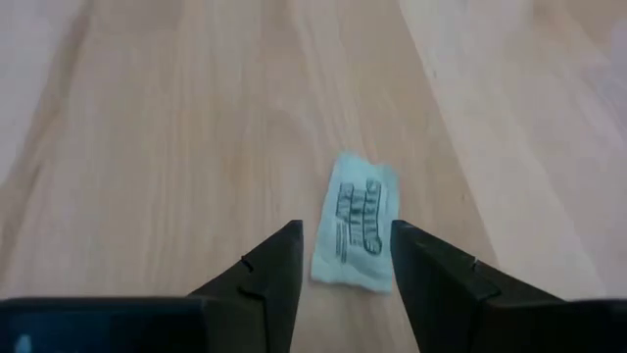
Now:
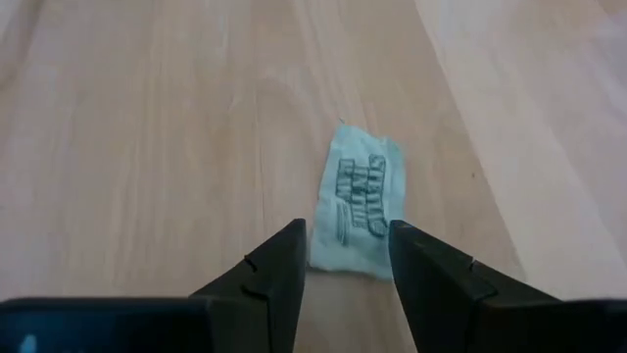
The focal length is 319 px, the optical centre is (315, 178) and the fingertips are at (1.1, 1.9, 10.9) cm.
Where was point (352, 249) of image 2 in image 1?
[349, 264]
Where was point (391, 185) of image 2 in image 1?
[386, 207]
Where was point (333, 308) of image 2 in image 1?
[332, 317]
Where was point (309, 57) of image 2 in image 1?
[314, 89]
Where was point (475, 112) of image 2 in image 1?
[464, 137]
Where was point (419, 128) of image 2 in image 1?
[413, 154]
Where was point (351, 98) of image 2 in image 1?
[351, 127]
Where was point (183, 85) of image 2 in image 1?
[202, 117]
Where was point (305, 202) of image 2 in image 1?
[309, 222]
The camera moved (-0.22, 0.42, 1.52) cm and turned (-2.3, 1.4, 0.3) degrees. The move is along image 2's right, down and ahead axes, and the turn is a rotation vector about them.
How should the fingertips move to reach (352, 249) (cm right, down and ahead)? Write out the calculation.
Match in image 1: (349, 264)
Lens distortion: small, but the point shifts too little to triangulate reliably
Depth by eye ≈ 11.0 cm
Right of the camera = (x - centre x) · depth / focal length = (352 - 315) · 11.0 / 319 = 1.3 cm
Down from the camera = (y - centre y) · depth / focal length = (249 - 178) · 11.0 / 319 = 2.4 cm
Offset = (right, down, depth) - fingertips = (1.3, 2.4, 11.0) - (1.1, 1.9, 10.9) = (0.2, 0.5, 0.1) cm
Between the fingers? yes
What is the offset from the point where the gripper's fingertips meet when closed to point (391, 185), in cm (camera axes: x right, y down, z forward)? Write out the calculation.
Match in image 1: (386, 207)
Lens distortion: small
Without the rotation = (386, 207) rotated by (2.3, -1.4, -0.3) degrees = (378, 194)
Parallax in x = 378 - 391 = -13 px
Pixels from centre = 378 - 315 = 63 px
Depth = (focal length · move right - pixels from centre · move ahead) / parallax = (319 · (-0.22) - 63 · 1.52) / (-13) = (-70.18 - 95.76) / (-13) = -165.94 / (-13) = 12.8 cm
Right of the camera = (x - centre x) · depth / focal length = (391 - 315) · 12.8 / 319 = 3.0 cm
Down from the camera = (y - centre y) · depth / focal length = (185 - 178) · 12.8 / 319 = 0.3 cm
Offset = (right, down, depth) - fingertips = (3.0, 0.3, 12.8) - (1.1, 1.9, 10.9) = (1.9, -1.6, 1.9) cm
Between the fingers? no
